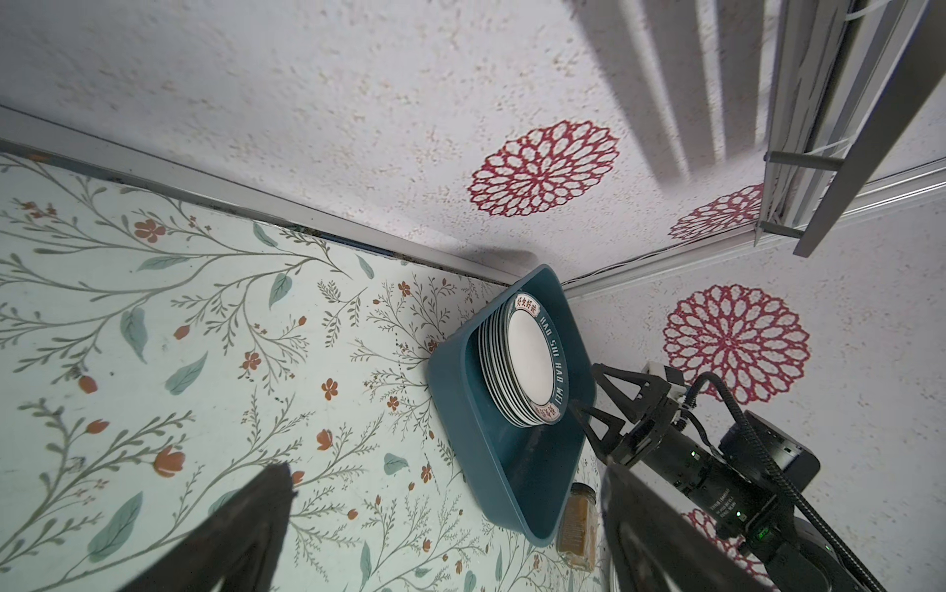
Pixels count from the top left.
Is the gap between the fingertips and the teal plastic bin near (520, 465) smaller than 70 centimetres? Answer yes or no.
Yes.
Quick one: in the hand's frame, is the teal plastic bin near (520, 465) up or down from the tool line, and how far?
33.2 centimetres down.
